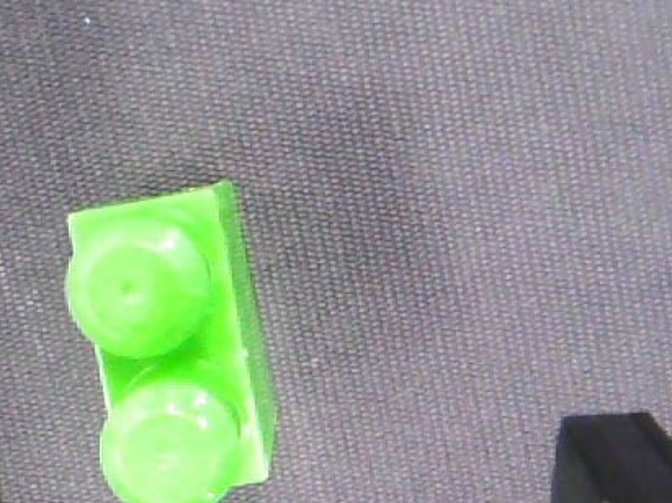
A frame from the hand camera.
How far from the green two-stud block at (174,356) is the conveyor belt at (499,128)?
That's roughly 98mm.
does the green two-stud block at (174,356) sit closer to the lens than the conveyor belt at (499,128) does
Yes
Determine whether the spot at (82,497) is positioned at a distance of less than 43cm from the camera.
Yes
